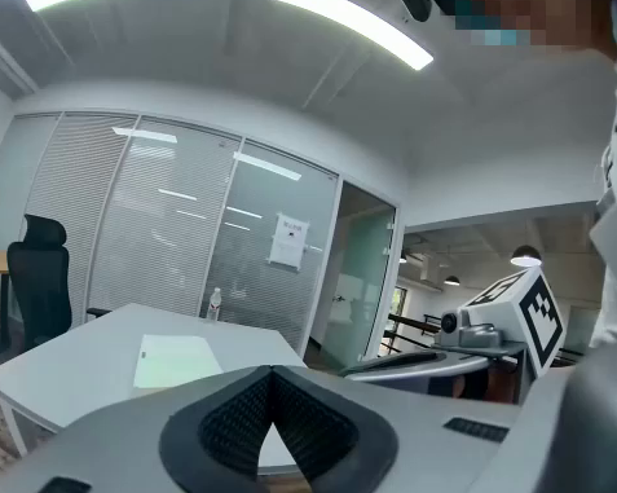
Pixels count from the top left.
Input: Camera distance of the folder at column 179, row 362?
Output: 1.4 ft
Input: Tell me the distance from the camera to point column 358, row 153.
Output: 7.8 ft
Input: What's the camera's distance to point column 360, row 255?
Output: 8.9 ft
Input: Find the difference in distance from the camera, point column 335, row 168 versus point column 270, row 215.
Output: 1.1 ft
Input: Can you tell how far point column 437, row 264 is from the camera?
Output: 12.8 ft
Input: What's the length of the vector from the folder at column 179, row 362 to point column 360, row 255?
Output: 8.4 ft
